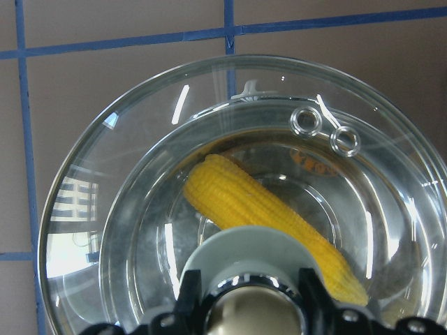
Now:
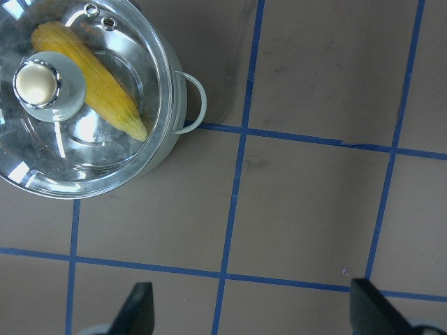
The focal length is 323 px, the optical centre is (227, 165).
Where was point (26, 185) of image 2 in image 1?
out of view
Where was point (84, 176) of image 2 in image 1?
out of view
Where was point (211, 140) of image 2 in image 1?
hidden
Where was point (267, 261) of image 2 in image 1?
out of view
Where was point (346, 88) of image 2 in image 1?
out of view
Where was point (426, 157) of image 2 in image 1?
out of view
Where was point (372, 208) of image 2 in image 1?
out of view
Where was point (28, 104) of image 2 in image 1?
out of view
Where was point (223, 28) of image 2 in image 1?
[419, 106]
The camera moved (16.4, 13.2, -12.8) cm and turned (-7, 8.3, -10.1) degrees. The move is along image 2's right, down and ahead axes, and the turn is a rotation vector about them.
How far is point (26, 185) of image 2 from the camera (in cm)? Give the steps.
Match in image 1: out of view, so can't triangulate
Depth ≈ 36.9 cm
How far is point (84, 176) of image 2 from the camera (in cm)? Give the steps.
Match in image 1: out of view, so can't triangulate
Depth ≈ 39.3 cm
